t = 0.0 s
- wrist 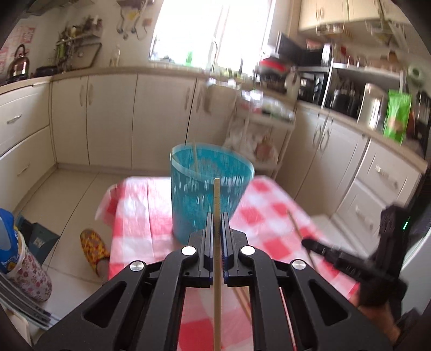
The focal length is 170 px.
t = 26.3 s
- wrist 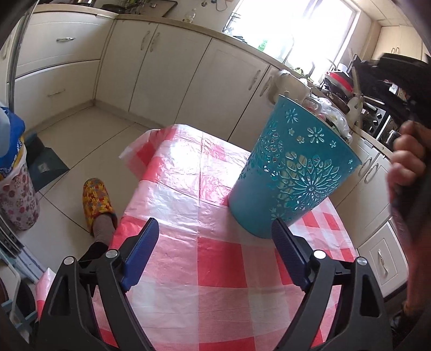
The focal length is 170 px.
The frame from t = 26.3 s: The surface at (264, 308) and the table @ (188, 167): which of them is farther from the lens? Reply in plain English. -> The table @ (188, 167) is farther.
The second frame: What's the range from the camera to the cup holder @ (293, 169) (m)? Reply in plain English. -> About 0.151 m from the camera.
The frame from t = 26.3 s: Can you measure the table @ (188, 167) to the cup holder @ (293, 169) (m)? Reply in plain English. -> Just about 0.157 m.
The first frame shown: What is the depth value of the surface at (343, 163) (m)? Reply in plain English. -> Close to 0.704 m.
